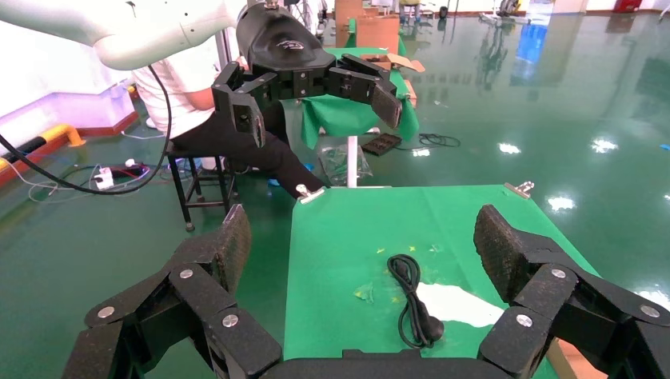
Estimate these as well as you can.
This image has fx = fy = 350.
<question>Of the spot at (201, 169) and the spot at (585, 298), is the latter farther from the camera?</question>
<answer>no</answer>
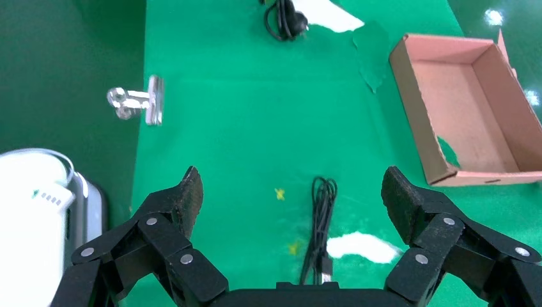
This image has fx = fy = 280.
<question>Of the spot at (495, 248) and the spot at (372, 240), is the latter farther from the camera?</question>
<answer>yes</answer>
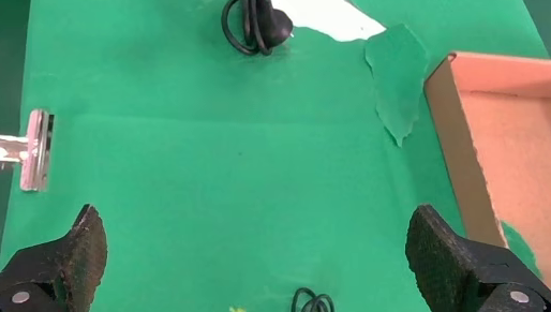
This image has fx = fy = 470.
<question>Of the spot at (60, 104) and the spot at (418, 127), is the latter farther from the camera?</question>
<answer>yes</answer>
